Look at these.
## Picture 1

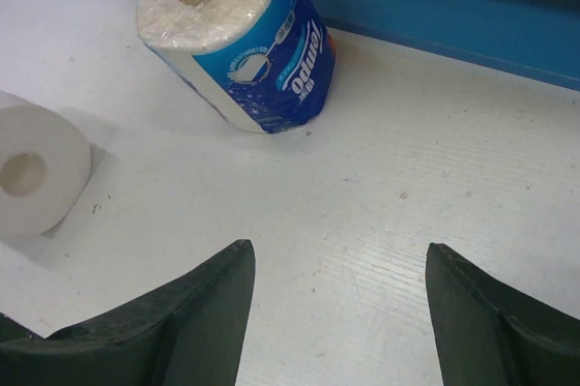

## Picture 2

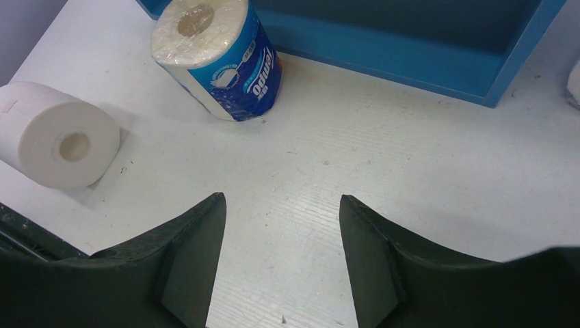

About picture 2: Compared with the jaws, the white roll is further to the left in the image.
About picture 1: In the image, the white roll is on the left.
